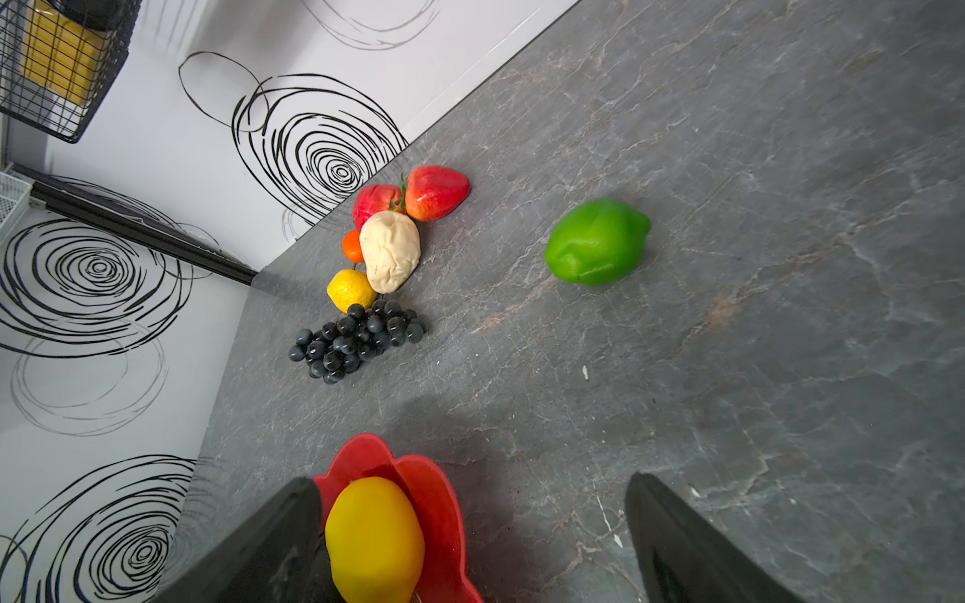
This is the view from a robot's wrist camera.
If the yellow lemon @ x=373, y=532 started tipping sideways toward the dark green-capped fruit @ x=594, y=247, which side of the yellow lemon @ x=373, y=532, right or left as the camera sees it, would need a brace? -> right
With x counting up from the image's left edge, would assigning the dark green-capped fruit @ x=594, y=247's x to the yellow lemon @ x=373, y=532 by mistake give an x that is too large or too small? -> too large
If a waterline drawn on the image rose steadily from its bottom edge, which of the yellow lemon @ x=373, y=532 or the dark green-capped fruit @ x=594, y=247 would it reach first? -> the yellow lemon
